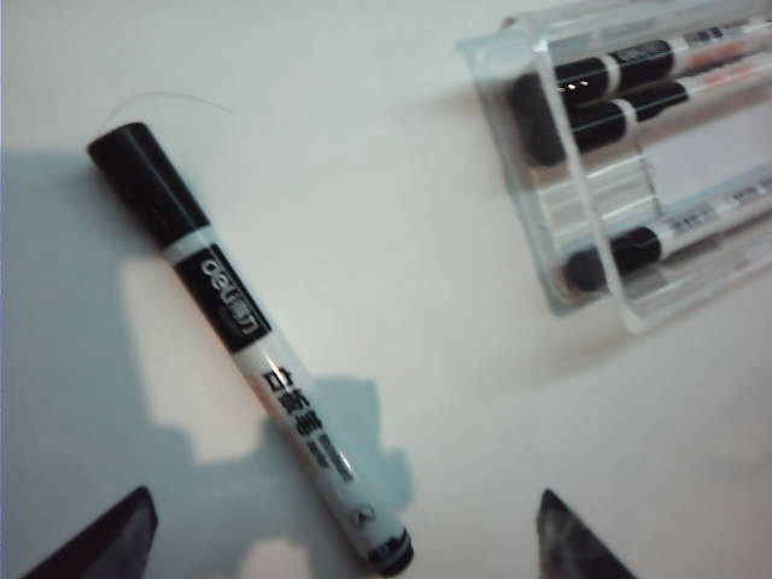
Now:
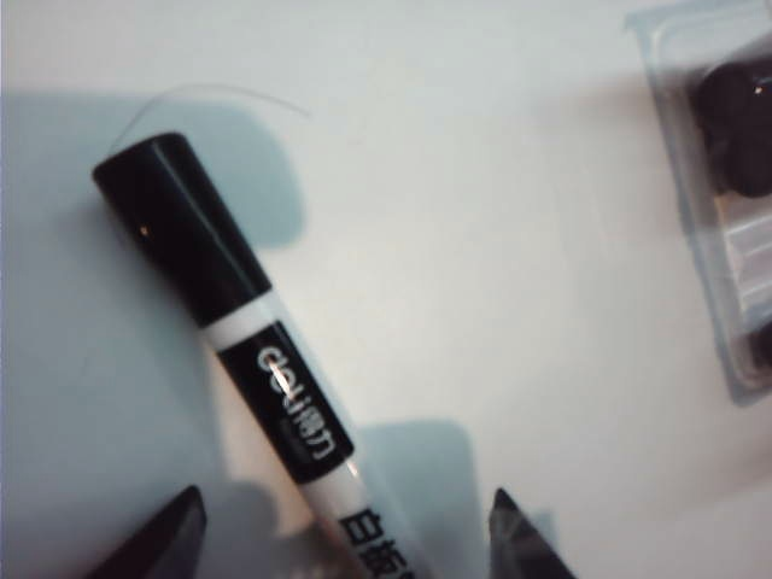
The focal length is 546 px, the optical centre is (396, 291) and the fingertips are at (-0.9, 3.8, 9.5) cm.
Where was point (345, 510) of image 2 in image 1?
[266, 368]
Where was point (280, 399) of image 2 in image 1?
[218, 293]
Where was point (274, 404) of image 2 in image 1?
[214, 297]
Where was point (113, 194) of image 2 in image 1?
[99, 160]
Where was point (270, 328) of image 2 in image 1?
[209, 249]
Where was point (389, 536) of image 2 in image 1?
[297, 385]
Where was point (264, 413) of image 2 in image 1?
[206, 304]
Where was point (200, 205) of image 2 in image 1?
[157, 168]
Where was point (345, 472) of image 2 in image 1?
[264, 343]
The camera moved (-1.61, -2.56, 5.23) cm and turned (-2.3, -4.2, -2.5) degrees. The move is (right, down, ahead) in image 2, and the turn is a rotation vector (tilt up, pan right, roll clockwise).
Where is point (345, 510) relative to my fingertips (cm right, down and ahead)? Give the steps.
Same point in image 1: (266, 368)
Lens distortion: small
With the camera's turn undone = (266, 368) rotated by (2.3, 4.2, 2.5) degrees = (305, 340)
Disparity in y = 340 - 510 = -170 px
Pixels from centre = 340 - 291 = 49 px
Depth = (focal length * move down - pixels from centre * move ahead) / disparity = (546 * (-2.56) - 49 * 5.23) / (-170) = (-1397.76 - 256.27) / (-170) = -1654.03 / (-170) = 9.7 cm
Right of the camera = (x - centre x) * depth / focal length = (345 - 396) * 9.7 / 546 = -0.9 cm
Down from the camera = (y - centre y) * depth / focal length = (510 - 291) * 9.7 / 546 = 3.9 cm
From the fingertips = (right, down, depth) - fingertips = (-0.9, 3.9, 9.7) - (-0.9, 3.8, 9.5) = (0.0, 0.1, 0.2) cm
Between the fingers? yes
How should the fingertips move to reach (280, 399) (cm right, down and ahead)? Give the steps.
Same point in image 1: (218, 293)
Lens distortion: small
With the camera's turn undone = (218, 293) rotated by (2.3, 4.2, 2.5) degrees = (262, 265)
Disparity in y = 265 - 399 = -134 px
Pixels from centre = 265 - 291 = -26 px
Depth = (focal length * move down - pixels from centre * move ahead) / disparity = (546 * (-2.56) - (-26) * 5.23) / (-134) = (-1397.76 - (-135.98)) / (-134) = -1261.78 / (-134) = 9.4 cm
Right of the camera = (x - centre x) * depth / focal length = (280 - 396) * 9.4 / 546 = -2.0 cm
Down from the camera = (y - centre y) * depth / focal length = (399 - 291) * 9.4 / 546 = 1.9 cm
From the fingertips = (right, down, depth) - fingertips = (-2.0, 1.9, 9.4) - (-0.9, 3.8, 9.5) = (-1.1, -1.9, -0.1) cm
Between the fingers? maybe
